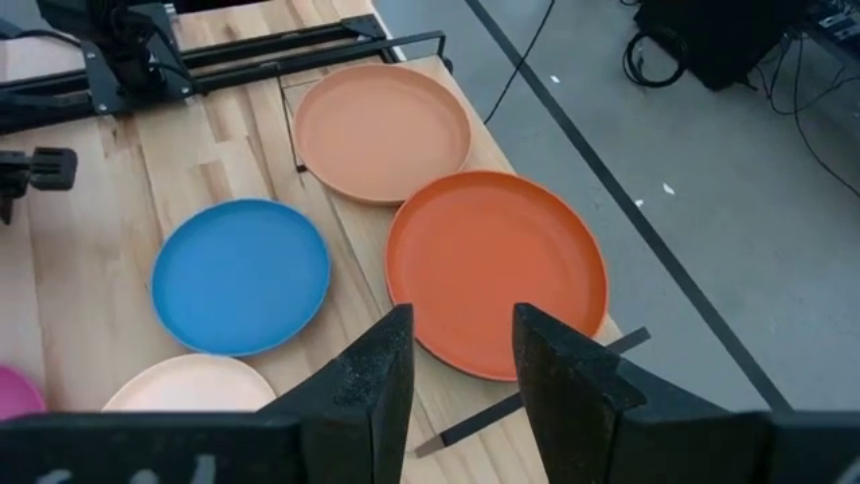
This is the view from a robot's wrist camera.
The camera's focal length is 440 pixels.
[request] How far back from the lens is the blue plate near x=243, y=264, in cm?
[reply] The camera is 53.1 centimeters from the blue plate near x=243, y=264.
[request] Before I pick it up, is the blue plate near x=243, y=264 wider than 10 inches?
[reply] No
